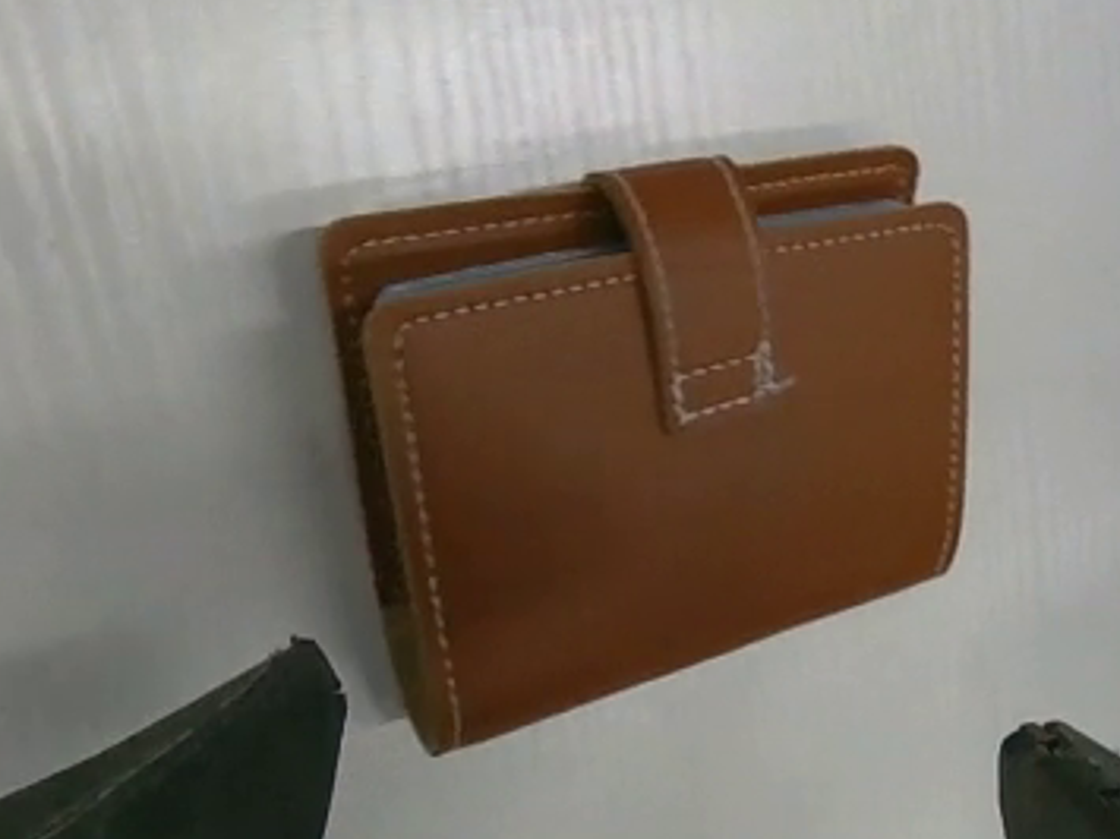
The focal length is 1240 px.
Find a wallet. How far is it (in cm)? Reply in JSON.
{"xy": [660, 392], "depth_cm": 18.0}
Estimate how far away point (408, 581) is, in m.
0.173
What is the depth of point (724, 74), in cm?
20.1
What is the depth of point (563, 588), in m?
0.183
